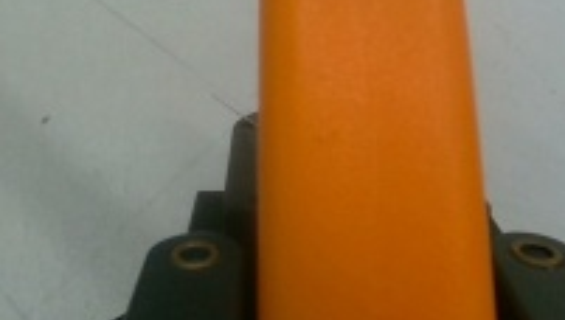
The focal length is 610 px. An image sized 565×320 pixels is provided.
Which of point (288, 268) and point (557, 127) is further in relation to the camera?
point (557, 127)

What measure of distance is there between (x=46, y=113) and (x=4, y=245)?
0.157ft

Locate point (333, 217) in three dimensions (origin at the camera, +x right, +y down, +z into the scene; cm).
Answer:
(0.6, 0.6, 6.8)

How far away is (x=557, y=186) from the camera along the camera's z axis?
0.190m

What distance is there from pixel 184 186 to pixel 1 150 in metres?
0.064

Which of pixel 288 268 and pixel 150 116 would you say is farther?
pixel 150 116

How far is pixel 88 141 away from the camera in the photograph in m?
0.202

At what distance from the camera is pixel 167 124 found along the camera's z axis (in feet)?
0.670

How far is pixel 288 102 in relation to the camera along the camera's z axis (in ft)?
0.235

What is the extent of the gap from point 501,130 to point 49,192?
0.482 feet

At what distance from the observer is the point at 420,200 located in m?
0.068

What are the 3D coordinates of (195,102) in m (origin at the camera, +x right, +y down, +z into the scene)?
(-0.030, -0.020, 0.209)

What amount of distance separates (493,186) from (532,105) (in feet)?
0.117

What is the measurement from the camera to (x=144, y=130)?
0.668 feet

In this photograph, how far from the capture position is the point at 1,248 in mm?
184

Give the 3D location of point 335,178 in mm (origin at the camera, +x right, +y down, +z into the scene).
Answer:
(6, 2, 69)

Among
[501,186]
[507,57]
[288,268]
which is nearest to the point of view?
[288,268]

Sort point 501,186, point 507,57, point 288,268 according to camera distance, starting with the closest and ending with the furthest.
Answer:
1. point 288,268
2. point 501,186
3. point 507,57

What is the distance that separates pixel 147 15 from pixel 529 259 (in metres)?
0.185

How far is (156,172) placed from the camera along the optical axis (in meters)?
0.196

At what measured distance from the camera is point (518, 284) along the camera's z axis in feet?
0.236

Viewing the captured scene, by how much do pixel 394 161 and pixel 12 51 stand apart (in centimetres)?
19.4
